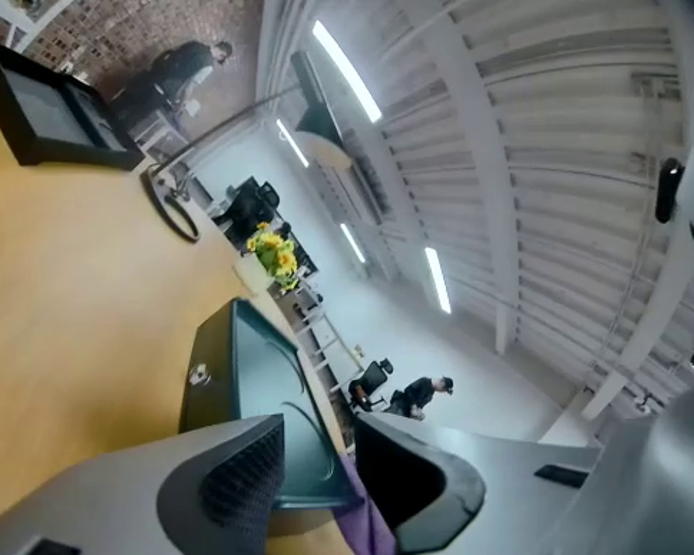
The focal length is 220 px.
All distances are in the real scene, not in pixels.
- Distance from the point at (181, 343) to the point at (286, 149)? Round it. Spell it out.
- Five hundred sixty centimetres
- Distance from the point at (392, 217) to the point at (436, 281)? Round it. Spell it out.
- One hundred seventy-four centimetres
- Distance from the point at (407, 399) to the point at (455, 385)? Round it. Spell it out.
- Ninety-six centimetres
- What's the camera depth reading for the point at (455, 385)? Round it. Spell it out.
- Three hundred eleven centimetres
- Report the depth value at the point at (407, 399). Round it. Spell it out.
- Two hundred seventy-eight centimetres
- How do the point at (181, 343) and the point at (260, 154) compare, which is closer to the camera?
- The point at (181, 343)
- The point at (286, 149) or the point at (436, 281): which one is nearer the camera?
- The point at (436, 281)
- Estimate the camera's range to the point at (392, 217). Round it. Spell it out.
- Four hundred twenty-three centimetres
